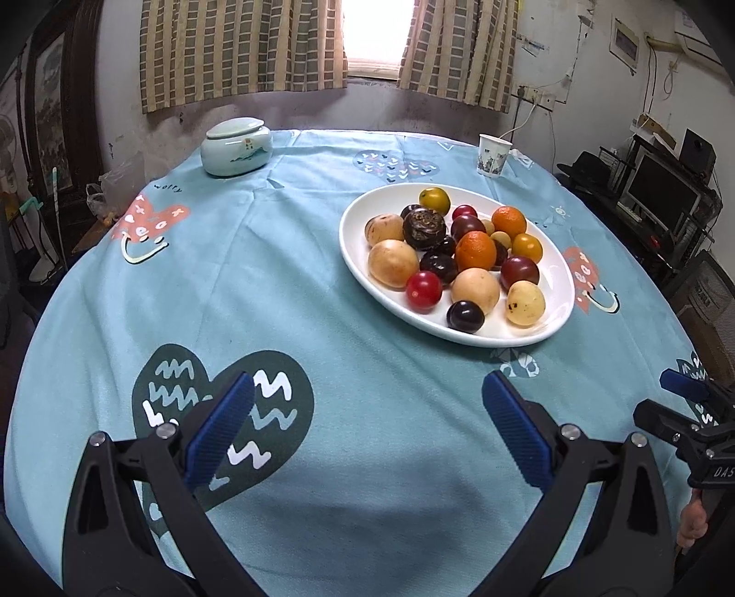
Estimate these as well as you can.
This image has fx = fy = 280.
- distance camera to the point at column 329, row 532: 11.5 cm
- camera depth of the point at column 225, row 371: 18.2 cm
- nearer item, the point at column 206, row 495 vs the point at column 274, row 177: The point at column 206, row 495
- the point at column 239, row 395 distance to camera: 9.6 cm
